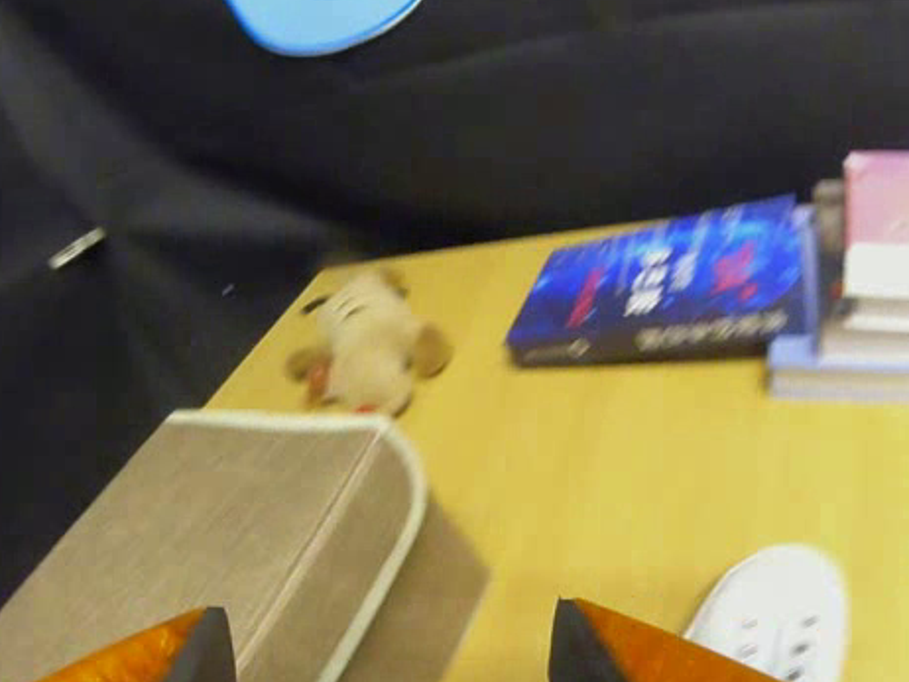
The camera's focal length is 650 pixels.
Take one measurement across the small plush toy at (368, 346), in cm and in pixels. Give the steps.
Real size ≈ 14.1 cm
Edges: (309, 391), (413, 313)
Size in pixels = √((413 − 309)² + (391 − 313)²) = 130 px
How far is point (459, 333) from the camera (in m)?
0.71
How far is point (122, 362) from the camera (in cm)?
113.1
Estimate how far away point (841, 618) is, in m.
0.25
